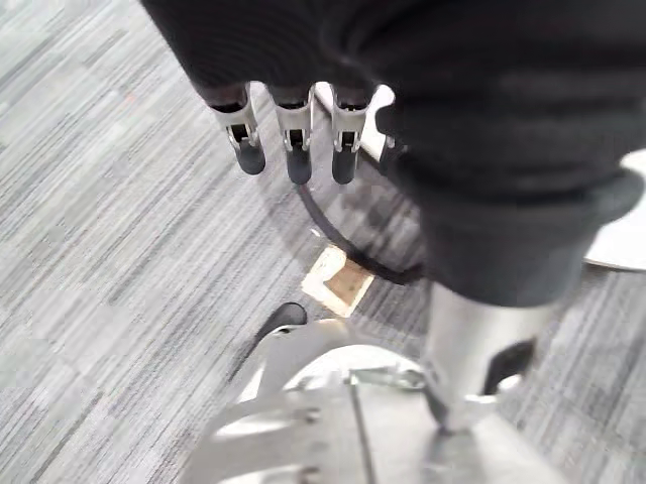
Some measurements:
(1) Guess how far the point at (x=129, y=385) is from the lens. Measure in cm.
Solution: 56.7 centimeters from the camera.
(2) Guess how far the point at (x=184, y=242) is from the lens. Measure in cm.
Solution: 62.0 centimeters from the camera.
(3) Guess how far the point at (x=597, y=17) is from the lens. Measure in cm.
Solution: 3.9 centimeters from the camera.
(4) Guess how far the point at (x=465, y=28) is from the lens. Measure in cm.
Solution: 4.5 centimeters from the camera.
